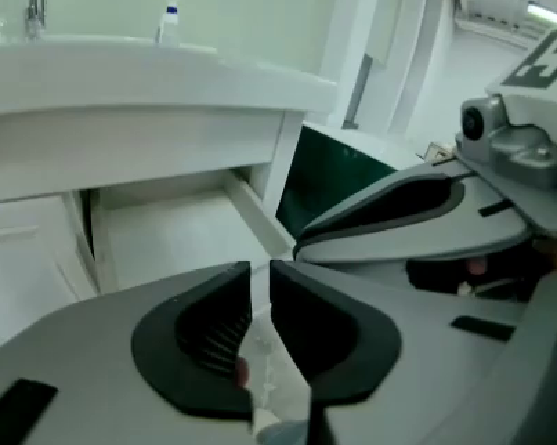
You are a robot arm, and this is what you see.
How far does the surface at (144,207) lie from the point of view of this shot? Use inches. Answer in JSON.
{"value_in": 12.1}
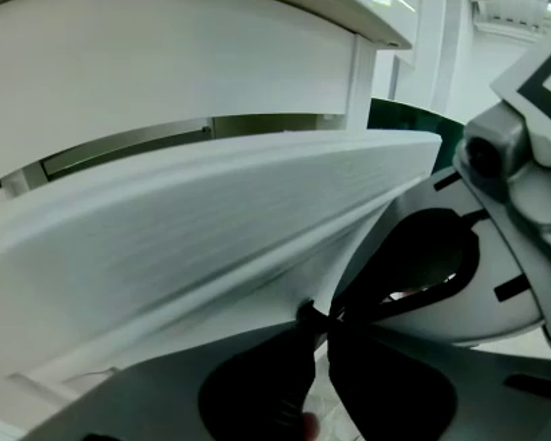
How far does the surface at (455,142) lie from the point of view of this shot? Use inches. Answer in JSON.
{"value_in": 9.7}
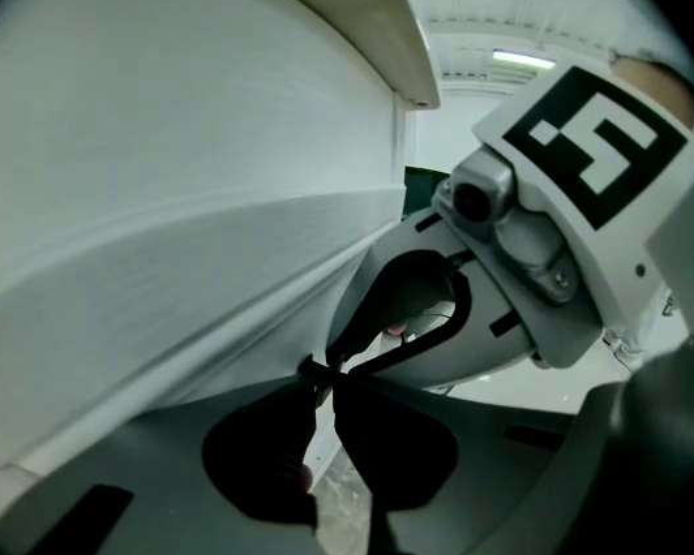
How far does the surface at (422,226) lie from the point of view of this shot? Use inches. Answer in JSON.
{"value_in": 4.2}
